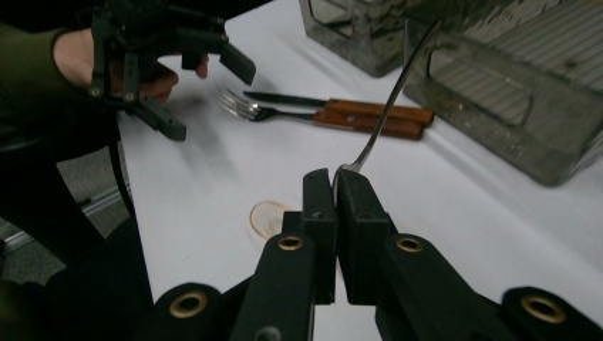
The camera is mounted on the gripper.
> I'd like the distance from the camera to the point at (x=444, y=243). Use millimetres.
Around 197mm
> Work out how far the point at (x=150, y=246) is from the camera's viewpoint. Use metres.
Around 0.245m
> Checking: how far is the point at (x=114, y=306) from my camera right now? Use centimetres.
Around 28.9cm
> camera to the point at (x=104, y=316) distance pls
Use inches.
Around 11.2in
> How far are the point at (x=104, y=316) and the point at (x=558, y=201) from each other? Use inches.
Around 14.9in
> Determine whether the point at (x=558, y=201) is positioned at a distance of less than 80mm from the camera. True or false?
False
